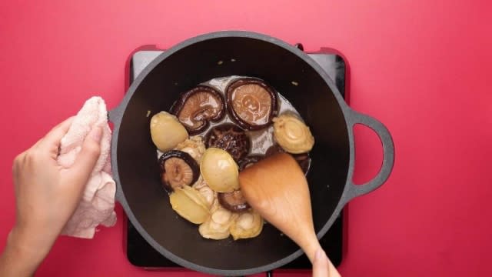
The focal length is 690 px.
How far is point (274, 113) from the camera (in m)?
0.839
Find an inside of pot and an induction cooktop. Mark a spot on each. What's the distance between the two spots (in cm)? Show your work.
Inside of pot: pixel (187, 78), depth: about 82.3 cm
Induction cooktop: pixel (302, 262), depth: about 82.1 cm
Offset in the image plane: about 25.7 cm
Depth offset = 82.3 - 82.1 = 0.2 cm
Straight-line distance = sqrt(offset in the image plane^2 + depth offset^2) = sqrt(25.7^2 + 0.2^2) = 25.7 cm
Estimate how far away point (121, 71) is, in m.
0.861
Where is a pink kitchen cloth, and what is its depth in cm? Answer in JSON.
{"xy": [99, 176], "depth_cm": 74.5}
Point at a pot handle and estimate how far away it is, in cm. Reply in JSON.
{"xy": [386, 154], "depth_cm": 70.4}
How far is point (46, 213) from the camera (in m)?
0.725
